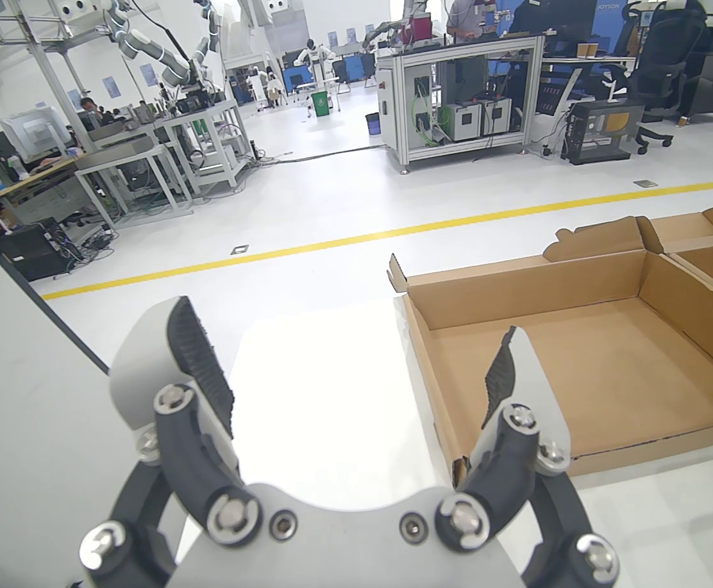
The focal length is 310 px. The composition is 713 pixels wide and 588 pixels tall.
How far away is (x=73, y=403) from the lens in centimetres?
42.1

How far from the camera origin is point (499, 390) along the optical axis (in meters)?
0.103

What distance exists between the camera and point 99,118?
3.479 metres

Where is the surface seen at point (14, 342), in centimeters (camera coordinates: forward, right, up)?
(35.5, -44.7, -6.1)

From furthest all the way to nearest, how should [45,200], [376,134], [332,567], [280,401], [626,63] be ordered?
[376,134] → [45,200] → [626,63] → [280,401] → [332,567]

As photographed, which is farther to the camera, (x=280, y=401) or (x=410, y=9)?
(x=410, y=9)

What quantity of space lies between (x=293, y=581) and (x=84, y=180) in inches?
163.99

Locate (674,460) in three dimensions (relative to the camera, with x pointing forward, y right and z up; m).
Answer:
(0.237, 0.274, -0.142)

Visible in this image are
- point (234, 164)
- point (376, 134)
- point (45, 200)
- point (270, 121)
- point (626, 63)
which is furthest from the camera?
point (270, 121)

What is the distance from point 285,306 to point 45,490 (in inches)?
53.53

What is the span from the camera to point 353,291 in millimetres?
1694

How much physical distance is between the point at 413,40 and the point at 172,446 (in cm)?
347.1

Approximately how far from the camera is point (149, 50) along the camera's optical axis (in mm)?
2539

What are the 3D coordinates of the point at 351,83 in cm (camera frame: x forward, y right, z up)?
(632.2, -9.9, 426.7)

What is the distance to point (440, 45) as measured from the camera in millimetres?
2628

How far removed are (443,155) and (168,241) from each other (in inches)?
108.50

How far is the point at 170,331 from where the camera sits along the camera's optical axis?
0.091 m

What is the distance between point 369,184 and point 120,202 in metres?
2.844

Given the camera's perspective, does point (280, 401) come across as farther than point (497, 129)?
No

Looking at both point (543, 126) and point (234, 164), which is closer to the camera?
point (543, 126)

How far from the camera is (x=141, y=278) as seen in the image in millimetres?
2229

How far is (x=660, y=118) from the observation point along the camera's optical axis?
2.947 m

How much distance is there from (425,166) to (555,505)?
326.3cm
